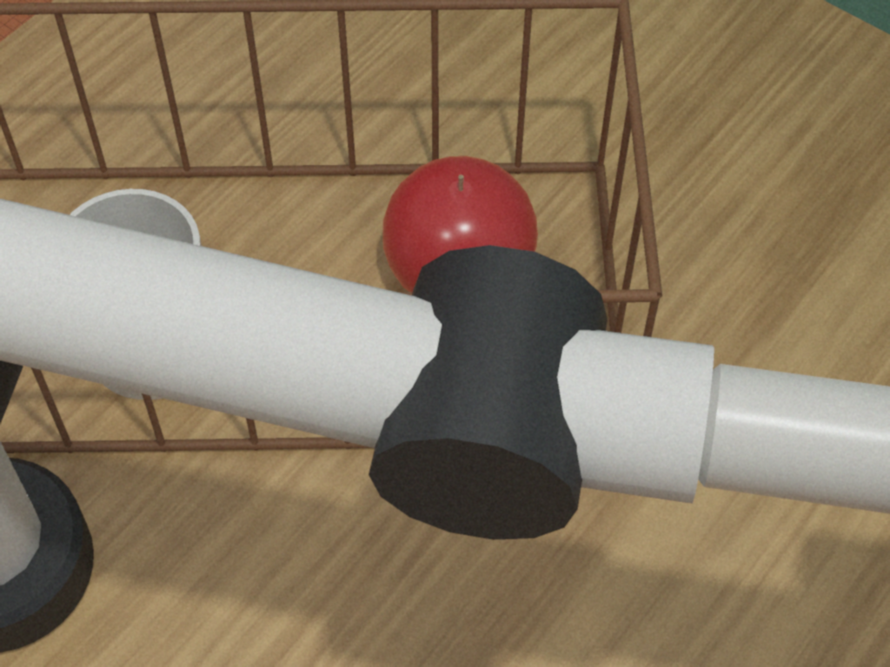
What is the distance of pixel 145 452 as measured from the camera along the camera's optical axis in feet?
2.528

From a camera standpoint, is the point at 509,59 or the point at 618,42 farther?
the point at 509,59

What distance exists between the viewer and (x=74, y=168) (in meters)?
0.860

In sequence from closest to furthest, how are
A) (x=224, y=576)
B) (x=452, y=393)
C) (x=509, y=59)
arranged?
(x=452, y=393) < (x=224, y=576) < (x=509, y=59)

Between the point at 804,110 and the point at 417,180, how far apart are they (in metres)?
0.258

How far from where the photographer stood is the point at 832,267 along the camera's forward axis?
83.3 cm

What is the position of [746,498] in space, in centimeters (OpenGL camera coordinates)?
(15.0, -8.2, -75.7)

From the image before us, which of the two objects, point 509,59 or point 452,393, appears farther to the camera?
point 509,59

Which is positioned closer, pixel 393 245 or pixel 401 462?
pixel 401 462

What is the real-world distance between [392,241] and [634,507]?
181 mm

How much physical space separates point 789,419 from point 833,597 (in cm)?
28.4

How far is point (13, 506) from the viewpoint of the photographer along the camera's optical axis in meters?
0.665

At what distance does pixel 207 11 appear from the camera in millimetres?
753

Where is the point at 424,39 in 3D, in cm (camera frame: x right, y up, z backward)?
(-1.2, 17.8, -92.3)

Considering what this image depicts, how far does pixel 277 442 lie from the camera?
30.17 inches

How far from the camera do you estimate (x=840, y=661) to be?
0.712 meters

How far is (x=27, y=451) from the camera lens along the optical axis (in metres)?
0.765

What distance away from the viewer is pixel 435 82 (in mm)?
801

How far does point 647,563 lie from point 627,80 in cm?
23.3

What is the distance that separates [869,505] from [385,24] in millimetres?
537

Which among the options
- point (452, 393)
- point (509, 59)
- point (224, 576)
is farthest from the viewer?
point (509, 59)

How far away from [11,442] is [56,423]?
37 millimetres

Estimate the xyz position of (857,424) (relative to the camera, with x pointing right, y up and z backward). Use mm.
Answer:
(128, -28, -473)
